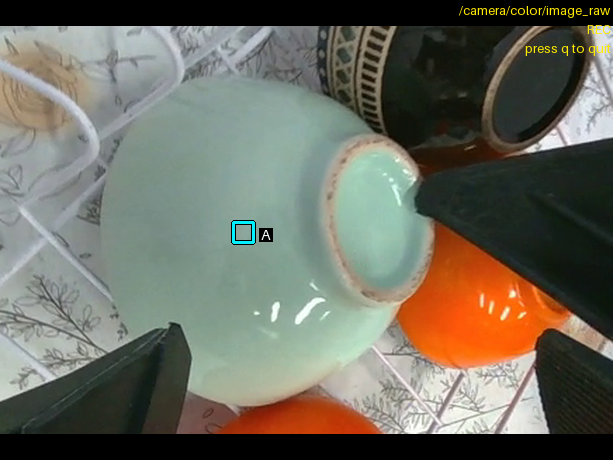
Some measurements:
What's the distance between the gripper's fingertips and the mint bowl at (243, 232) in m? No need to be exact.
0.05 meters

